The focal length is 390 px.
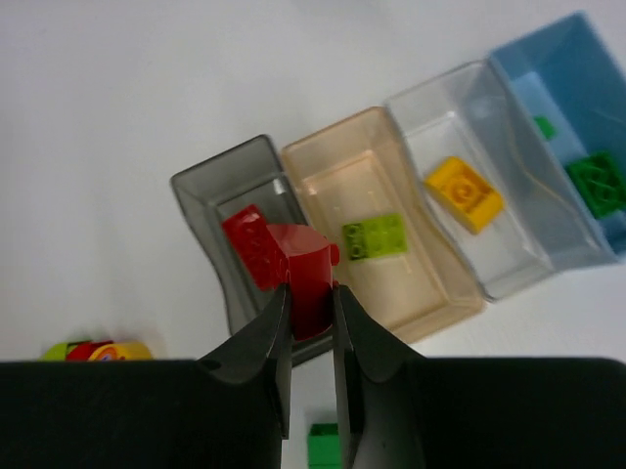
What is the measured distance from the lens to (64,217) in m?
0.352

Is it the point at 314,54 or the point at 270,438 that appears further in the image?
the point at 314,54

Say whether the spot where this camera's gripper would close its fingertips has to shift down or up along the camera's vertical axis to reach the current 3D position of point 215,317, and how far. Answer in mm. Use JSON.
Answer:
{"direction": "down", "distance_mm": 44}

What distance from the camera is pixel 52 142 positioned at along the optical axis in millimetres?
367

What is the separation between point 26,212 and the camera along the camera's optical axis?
1.165 feet

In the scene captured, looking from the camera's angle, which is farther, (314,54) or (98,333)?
(314,54)

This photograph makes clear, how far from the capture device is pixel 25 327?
335mm

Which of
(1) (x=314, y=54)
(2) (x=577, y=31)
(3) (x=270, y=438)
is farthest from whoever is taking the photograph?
(1) (x=314, y=54)

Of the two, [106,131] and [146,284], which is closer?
[146,284]

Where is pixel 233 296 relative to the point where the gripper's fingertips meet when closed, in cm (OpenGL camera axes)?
(-6.5, -2.3, -15.0)

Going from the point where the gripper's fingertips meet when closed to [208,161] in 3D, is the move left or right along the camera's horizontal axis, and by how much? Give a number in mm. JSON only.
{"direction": "left", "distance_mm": 78}

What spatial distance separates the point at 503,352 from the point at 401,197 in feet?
0.487

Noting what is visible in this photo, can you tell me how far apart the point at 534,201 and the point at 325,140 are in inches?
6.52

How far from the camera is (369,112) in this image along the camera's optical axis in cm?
27.6

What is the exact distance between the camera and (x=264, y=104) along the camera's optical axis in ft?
1.169

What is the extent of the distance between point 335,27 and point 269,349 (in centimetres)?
36.0

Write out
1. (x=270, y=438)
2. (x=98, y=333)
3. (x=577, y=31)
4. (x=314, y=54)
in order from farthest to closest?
(x=314, y=54)
(x=98, y=333)
(x=577, y=31)
(x=270, y=438)

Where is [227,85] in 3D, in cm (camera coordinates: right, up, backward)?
(-8.8, 14.6, -36.3)

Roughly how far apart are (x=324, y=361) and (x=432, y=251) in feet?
0.412

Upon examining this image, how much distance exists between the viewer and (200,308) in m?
0.327

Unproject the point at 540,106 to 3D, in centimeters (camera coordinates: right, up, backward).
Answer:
(19.1, 11.5, -33.0)

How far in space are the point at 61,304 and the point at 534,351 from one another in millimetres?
400

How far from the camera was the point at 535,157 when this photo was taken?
266 mm

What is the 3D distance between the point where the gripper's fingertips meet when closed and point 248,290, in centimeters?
18.4

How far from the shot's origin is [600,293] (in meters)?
0.303

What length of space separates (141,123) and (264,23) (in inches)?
6.03

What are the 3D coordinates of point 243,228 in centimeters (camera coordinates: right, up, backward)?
(-6.2, 0.9, -30.9)
